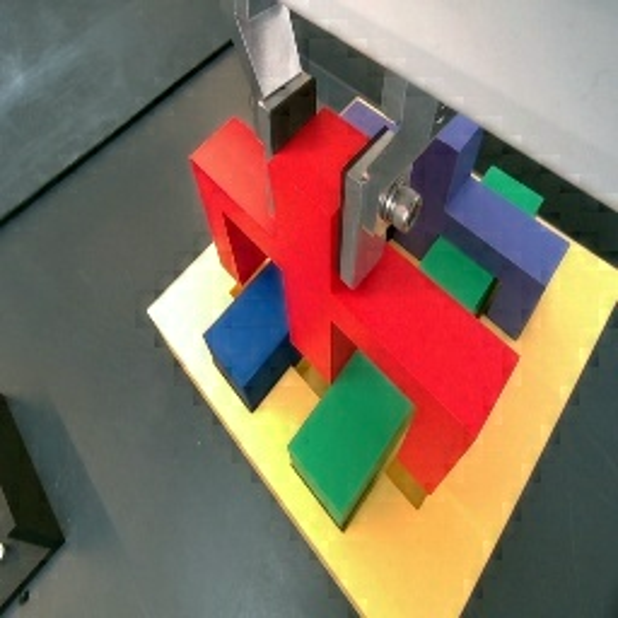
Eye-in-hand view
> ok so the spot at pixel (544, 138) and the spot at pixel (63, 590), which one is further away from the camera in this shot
The spot at pixel (63, 590).
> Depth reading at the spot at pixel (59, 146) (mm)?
402 mm.
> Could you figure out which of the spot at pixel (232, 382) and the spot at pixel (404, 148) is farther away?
The spot at pixel (232, 382).
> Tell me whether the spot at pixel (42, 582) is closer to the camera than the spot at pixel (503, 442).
No.
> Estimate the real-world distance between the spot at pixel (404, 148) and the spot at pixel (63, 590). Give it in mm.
289 mm.
